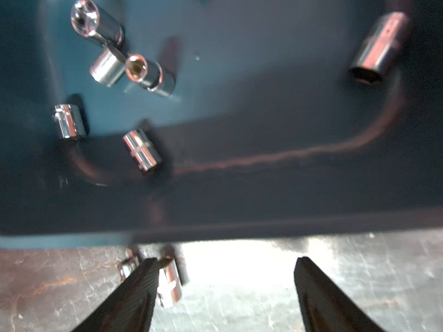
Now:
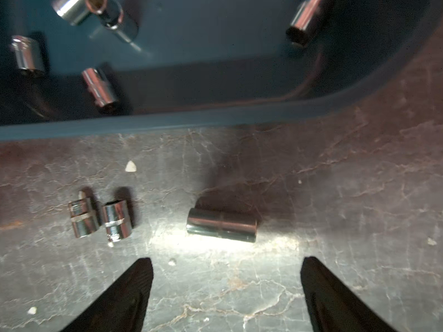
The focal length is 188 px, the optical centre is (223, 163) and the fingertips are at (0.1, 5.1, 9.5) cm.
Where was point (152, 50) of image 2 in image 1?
[192, 101]
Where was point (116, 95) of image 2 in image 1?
[159, 155]
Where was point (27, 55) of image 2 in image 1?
[69, 123]
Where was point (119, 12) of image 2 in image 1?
[159, 71]
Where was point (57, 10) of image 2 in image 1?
[94, 75]
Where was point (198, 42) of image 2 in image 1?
[242, 88]
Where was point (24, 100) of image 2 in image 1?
[68, 171]
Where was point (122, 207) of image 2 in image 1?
[172, 270]
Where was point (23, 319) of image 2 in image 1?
out of view
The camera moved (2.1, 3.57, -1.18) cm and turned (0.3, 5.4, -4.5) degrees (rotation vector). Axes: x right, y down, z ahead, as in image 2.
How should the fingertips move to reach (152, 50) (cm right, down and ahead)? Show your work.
In image 1: (192, 101)
Lens distortion: small
Without the rotation = (192, 101) rotated by (-0.3, -5.4, 4.5) degrees = (179, 98)
Disparity in y = 98 - 50 = 48 px
Pixels from centre = 98 - 163 = -65 px
Depth = (focal length * move down - pixels from centre * move ahead) / disparity = (188 * 3.57 - (-65) * (-1.18)) / 48 = (671.16 - 76.7) / 48 = 594.46 / 48 = 12.4 cm
Right of the camera: about -4.7 cm
Down from the camera: about -7.0 cm
Offset = (right, down, depth) - fingertips = (-4.7, -7.0, 12.4) - (0.1, 5.1, 9.5) = (-4.8, -12.1, 2.9) cm
Would the fingertips close on that exact spot? no
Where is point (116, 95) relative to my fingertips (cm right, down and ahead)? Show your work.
In image 1: (159, 155)
Lens distortion: small, but non-square pixels can throw off triangulation
Depth by eye: about 13.2 cm
Right of the camera: about -7.5 cm
Down from the camera: about -4.4 cm
Offset = (right, down, depth) - fingertips = (-7.5, -4.4, 13.2) - (0.1, 5.1, 9.5) = (-7.6, -9.5, 3.7) cm
Would the fingertips close on that exact spot? no
